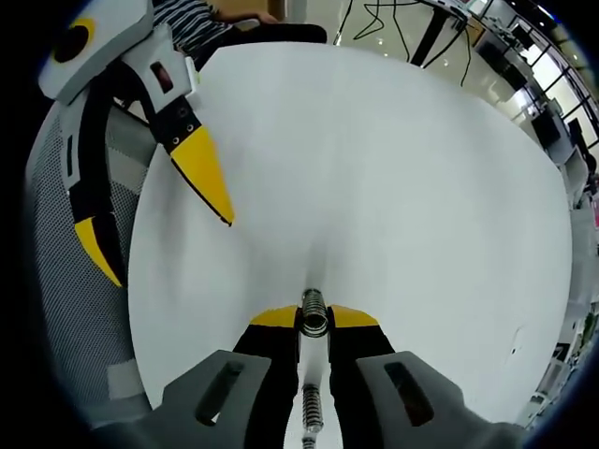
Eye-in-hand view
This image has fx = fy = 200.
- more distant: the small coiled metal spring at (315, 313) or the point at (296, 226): point at (296, 226)
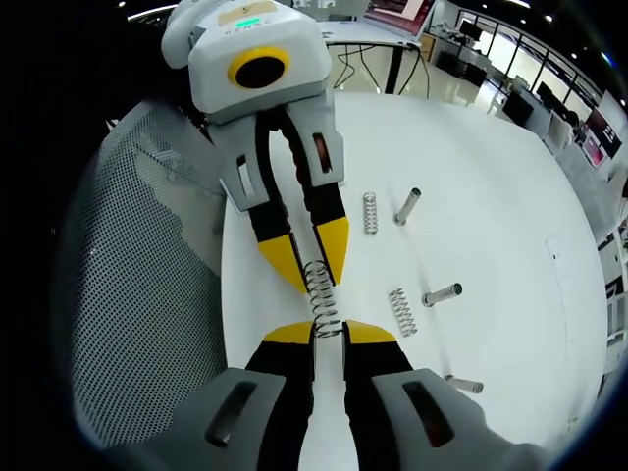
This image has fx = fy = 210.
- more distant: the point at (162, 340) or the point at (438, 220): point at (438, 220)
